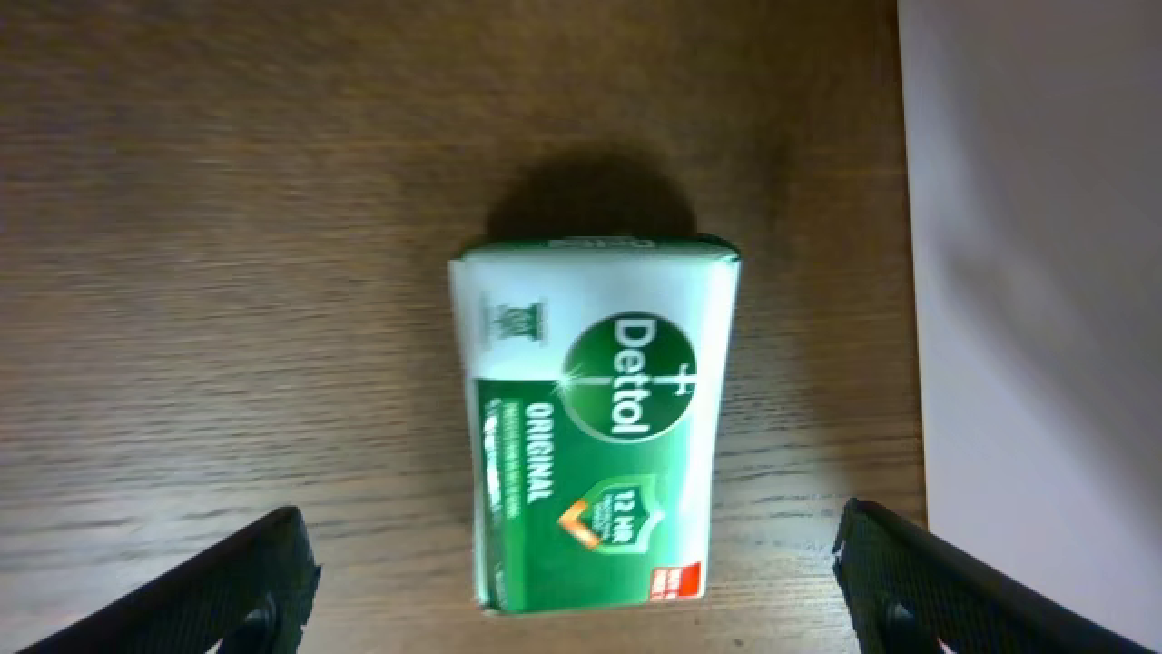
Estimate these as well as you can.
| the green packet width across | 5.1cm |
